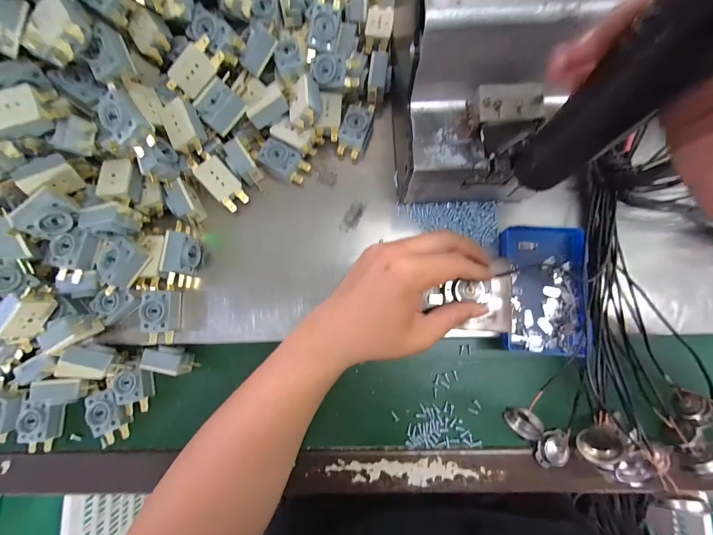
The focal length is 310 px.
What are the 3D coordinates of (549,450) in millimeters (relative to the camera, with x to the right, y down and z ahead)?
(173, 164, 276)

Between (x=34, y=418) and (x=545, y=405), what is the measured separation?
47.9 centimetres

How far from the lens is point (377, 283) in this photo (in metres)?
0.22

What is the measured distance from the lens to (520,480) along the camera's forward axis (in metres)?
0.28

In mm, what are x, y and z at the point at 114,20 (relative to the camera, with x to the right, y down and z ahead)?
(-197, -201, 250)

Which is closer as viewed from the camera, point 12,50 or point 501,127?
point 501,127

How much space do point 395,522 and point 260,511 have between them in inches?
5.51

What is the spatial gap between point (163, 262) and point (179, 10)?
0.709ft

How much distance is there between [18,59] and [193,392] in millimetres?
314

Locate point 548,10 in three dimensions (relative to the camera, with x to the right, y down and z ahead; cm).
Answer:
(10.7, -14.4, 17.2)

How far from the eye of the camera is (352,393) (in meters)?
0.30

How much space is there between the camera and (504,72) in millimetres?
208

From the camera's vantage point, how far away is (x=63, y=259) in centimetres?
26.6

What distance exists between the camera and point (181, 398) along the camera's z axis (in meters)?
0.30

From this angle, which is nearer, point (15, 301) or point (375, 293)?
point (375, 293)

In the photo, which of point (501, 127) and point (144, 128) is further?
point (144, 128)

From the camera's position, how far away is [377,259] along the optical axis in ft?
0.75

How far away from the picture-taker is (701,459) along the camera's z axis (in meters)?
0.23

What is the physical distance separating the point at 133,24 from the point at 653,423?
59.1 centimetres

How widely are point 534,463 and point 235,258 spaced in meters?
0.34

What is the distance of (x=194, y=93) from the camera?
0.29 metres
